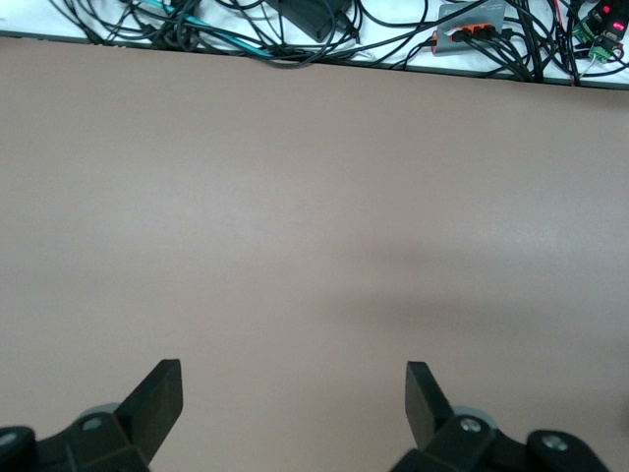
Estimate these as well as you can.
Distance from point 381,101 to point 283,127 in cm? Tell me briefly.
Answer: The actual distance between point 283,127 and point 381,101 is close to 15.4 cm.
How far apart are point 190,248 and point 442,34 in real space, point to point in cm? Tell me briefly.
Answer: The straight-line distance between point 190,248 and point 442,34 is 49.3 cm.
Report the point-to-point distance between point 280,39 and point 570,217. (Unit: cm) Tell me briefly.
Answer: Straight-line distance, point 280,39 to point 570,217: 51.4 cm.
